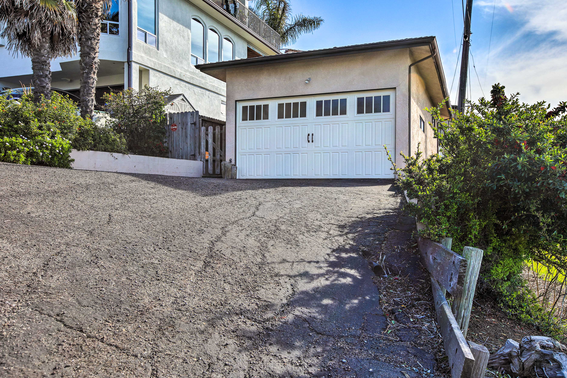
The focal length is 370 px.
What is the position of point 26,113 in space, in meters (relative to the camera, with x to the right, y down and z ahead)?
(-5.53, -1.62, 8.06)

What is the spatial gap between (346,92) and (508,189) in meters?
7.65

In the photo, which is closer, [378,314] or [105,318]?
[105,318]

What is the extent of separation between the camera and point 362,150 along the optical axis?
10.3m

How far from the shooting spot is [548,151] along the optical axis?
9.98 feet

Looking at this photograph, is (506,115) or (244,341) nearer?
(244,341)

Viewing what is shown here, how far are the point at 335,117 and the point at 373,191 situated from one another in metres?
3.66

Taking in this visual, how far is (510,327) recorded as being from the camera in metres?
3.29

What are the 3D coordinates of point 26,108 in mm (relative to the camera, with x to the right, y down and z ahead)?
(-5628, -1760, 8199)

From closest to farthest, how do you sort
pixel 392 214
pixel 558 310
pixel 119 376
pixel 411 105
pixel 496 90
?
1. pixel 119 376
2. pixel 558 310
3. pixel 496 90
4. pixel 392 214
5. pixel 411 105

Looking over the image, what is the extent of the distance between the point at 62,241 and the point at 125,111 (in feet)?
31.0

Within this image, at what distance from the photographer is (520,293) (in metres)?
3.62

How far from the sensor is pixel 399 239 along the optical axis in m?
4.53

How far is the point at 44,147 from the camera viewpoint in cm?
797

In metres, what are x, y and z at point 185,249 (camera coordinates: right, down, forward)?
(-1.01, 0.63, 3.87)

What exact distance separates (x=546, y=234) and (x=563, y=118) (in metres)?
1.53

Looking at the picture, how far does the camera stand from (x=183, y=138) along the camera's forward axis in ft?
39.6

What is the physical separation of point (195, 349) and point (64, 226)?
2.55 meters

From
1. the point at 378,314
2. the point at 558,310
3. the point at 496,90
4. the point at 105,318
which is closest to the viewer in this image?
the point at 105,318

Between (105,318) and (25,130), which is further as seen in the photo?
(25,130)

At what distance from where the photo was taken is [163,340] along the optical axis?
7.92ft

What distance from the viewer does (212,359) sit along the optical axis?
2.32 metres

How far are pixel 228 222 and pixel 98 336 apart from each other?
2.66 meters
